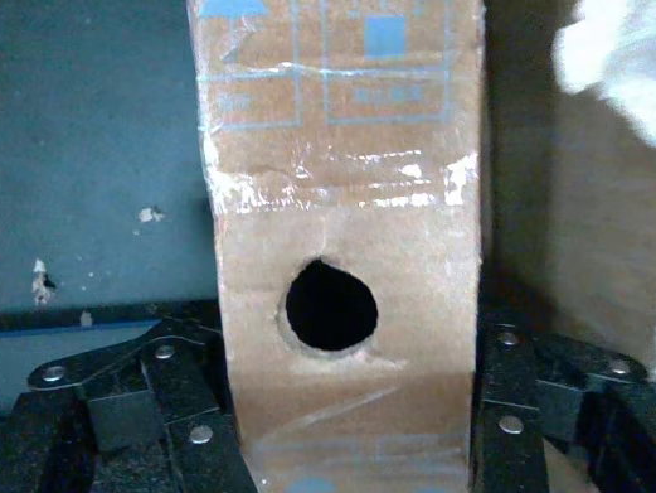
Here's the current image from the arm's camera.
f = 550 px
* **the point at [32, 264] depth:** 276 millimetres.
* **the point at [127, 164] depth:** 271 millimetres.
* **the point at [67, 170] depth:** 270 millimetres.
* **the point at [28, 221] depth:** 272 millimetres.
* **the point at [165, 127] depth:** 268 millimetres.
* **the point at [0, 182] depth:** 268 millimetres.
